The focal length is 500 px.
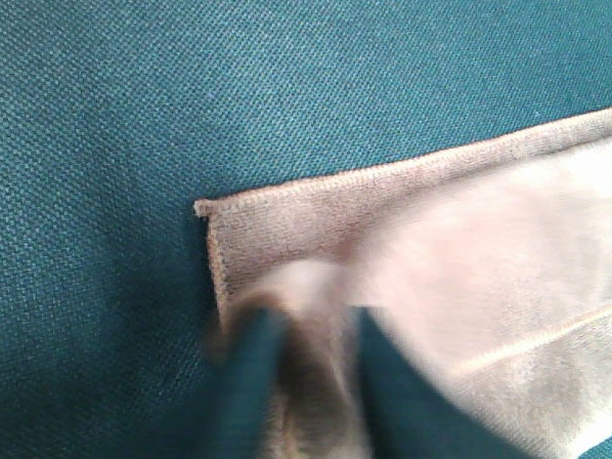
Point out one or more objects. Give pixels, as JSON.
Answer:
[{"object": "towel", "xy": [478, 253]}]

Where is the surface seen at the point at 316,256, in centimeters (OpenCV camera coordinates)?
(0.4, 1.0, 18.4)

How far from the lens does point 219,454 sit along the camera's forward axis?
0.065 meters

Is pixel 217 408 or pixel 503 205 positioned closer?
pixel 217 408

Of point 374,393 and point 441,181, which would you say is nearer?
point 374,393

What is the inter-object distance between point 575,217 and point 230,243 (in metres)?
0.153

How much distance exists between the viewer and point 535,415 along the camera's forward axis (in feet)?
0.669

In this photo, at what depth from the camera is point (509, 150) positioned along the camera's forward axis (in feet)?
0.714

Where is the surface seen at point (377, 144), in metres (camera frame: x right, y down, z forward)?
(0.028, -0.033, 0.197)

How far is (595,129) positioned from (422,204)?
103mm

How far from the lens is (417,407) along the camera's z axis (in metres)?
0.077

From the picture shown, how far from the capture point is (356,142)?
195 millimetres

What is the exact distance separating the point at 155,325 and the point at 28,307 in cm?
3.6

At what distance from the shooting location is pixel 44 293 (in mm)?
153

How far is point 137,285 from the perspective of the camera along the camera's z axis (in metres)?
0.162

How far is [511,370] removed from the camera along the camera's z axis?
0.663ft

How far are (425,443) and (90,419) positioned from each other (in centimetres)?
12.0
